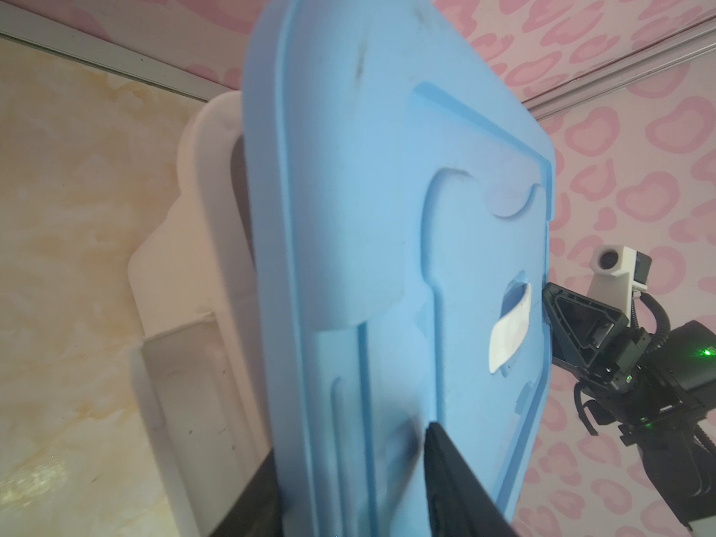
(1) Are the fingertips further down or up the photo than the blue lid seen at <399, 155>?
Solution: The fingertips are further down in the photo.
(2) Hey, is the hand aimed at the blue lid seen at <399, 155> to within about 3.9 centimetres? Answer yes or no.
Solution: No.
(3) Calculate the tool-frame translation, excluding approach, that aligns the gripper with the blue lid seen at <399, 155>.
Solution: It's 0.4 inches right and 3.1 inches up in the gripper's frame.
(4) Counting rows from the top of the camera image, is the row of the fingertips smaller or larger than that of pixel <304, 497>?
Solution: The row number is smaller for the fingertips.
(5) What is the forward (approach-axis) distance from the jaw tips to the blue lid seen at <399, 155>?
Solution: 0.4 inches ahead.
